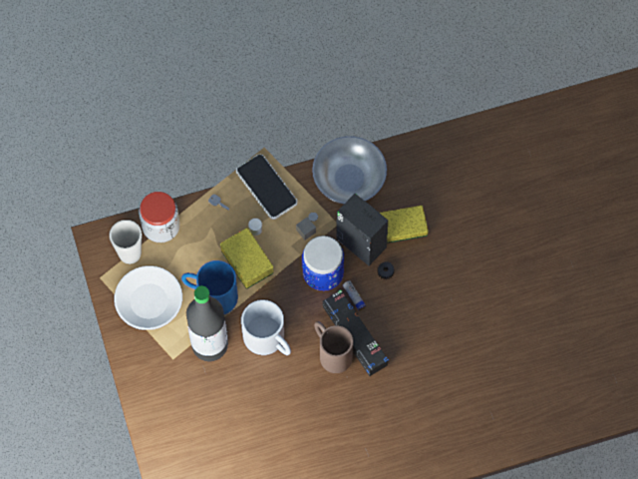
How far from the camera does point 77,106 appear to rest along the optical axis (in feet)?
18.165

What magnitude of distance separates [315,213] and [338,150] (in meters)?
0.150

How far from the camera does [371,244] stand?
4.353m

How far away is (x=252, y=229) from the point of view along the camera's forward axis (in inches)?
175.52

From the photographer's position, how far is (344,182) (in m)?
4.526

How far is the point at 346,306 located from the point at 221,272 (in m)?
0.271

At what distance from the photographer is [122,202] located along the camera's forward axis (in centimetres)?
543.2

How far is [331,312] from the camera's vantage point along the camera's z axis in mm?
4376

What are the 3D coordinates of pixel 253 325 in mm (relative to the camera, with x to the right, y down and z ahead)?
(-137, 181, 4403)

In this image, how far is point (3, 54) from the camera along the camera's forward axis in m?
5.596

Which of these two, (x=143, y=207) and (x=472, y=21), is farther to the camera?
(x=472, y=21)

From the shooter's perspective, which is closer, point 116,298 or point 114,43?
point 116,298

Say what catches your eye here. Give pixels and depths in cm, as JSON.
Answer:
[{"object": "battery", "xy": [354, 295], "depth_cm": 441.2}, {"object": "gear", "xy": [385, 273], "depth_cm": 443.3}]

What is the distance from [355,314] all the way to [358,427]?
235 mm

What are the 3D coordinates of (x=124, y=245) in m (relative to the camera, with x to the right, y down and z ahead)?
(-0.414, 0.014, 4.471)

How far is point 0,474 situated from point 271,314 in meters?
1.111

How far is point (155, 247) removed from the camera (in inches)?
176.14

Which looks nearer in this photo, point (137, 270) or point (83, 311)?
point (137, 270)
